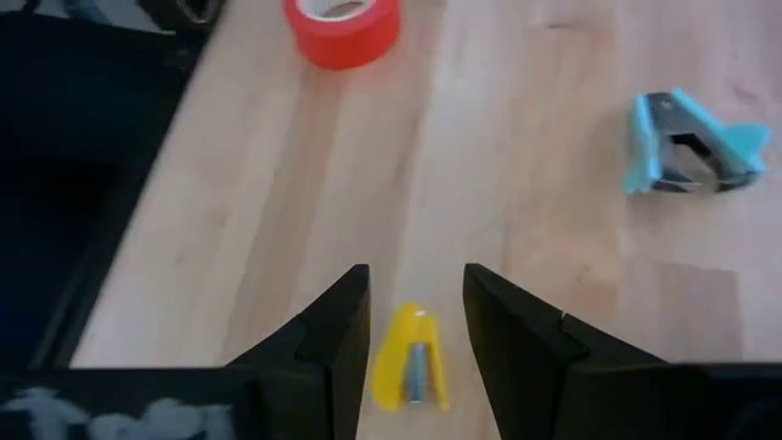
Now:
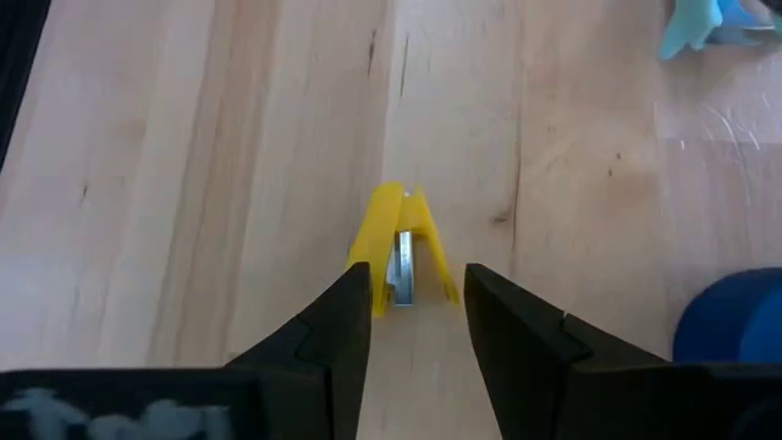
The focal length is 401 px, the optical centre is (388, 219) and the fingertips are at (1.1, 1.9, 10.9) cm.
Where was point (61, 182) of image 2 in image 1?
[164, 254]
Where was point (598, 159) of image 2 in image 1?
[569, 268]
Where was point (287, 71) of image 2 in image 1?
[336, 182]
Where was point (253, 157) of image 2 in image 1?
[303, 248]
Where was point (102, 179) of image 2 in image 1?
[190, 255]
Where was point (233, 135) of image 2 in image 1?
[290, 230]
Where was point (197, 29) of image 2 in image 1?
[274, 148]
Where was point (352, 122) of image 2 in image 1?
[381, 224]
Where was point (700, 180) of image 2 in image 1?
[651, 292]
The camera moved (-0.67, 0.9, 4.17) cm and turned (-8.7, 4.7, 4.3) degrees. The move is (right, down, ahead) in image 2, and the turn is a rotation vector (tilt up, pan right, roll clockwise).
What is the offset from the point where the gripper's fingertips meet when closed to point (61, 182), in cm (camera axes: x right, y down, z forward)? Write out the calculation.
Match in image 1: (164, 254)
Lens distortion: small
Corrected for the turn = (164, 254) rotated by (8.7, -4.7, -4.3) degrees = (121, 212)
Shift in x = 121 - 61 = 60 px
Pixels from centre = 121 - 388 = -267 px
Depth = (focal length · move right - pixels from centre · move ahead) / shift = (401 · (-0.67) - (-267) · 4.17) / 60 = (-268.67 - (-1113.39)) / 60 = 844.72 / 60 = 14.1 cm
Right of the camera ≈ -11.7 cm
Down from the camera ≈ -1.3 cm
From the fingertips = (right, down, depth) - fingertips = (-11.7, -1.3, 14.1) - (1.1, 1.9, 10.9) = (-12.8, -3.2, 3.2) cm
If I closed now, would that point be between the fingertips? no
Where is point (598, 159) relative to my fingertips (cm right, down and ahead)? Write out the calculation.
Match in image 1: (569, 268)
Lens distortion: small
Corrected for the turn = (569, 268) rotated by (8.7, -4.7, -4.3) degrees = (531, 194)
Shift in x = 531 - 598 = -67 px
Pixels from centre = 531 - 388 = 143 px
Depth = (focal length · move right - pixels from centre · move ahead) / shift = (401 · (-0.67) - 143 · 4.17) / (-67) = (-268.67 - 596.31) / (-67) = -864.98 / (-67) = 12.9 cm
Right of the camera = (x - centre x) · depth / focal length = (598 - 388) · 12.9 / 401 = 6.8 cm
Down from the camera = (y - centre y) · depth / focal length = (159 - 219) · 12.9 / 401 = -1.9 cm
From the fingertips = (right, down, depth) - fingertips = (6.8, -1.9, 12.9) - (1.1, 1.9, 10.9) = (5.7, -3.8, 2.0) cm
If I closed now, would that point be between the fingertips? no
